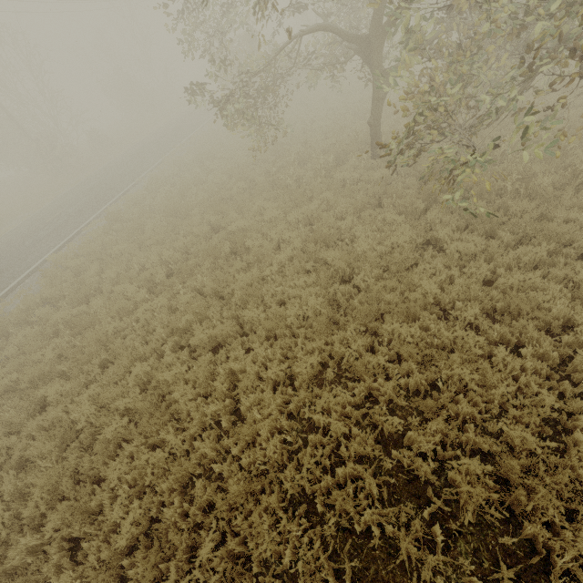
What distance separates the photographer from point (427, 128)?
22.4 ft

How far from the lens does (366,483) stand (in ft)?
13.4

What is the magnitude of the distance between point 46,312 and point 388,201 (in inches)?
450

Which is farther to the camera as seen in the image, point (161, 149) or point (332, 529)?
point (161, 149)

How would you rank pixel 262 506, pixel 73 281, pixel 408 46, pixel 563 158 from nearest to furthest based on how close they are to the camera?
1. pixel 262 506
2. pixel 408 46
3. pixel 563 158
4. pixel 73 281

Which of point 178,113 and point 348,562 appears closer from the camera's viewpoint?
point 348,562

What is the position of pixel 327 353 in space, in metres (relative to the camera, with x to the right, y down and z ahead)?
(0.71, 1.23, 5.75)

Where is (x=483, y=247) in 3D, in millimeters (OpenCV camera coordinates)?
(4181, -963, 6355)

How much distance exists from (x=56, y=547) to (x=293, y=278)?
6.68 m

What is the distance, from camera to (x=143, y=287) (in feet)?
30.5

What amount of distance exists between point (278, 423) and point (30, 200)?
25.6 meters

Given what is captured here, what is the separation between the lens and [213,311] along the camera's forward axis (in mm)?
7566

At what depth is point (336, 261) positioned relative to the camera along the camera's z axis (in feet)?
23.5

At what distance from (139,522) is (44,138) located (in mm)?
31382

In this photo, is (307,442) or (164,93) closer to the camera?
(307,442)

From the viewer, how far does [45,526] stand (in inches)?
205

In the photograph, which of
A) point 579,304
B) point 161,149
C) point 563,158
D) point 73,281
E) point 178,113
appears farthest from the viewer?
point 178,113

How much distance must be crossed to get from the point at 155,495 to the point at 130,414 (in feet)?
5.13

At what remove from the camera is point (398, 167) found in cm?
1035

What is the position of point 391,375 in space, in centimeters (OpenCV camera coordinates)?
(180, 152, 527)

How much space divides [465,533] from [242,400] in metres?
3.80

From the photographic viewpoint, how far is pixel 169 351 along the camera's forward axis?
23.5ft

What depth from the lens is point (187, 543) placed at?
4.26m
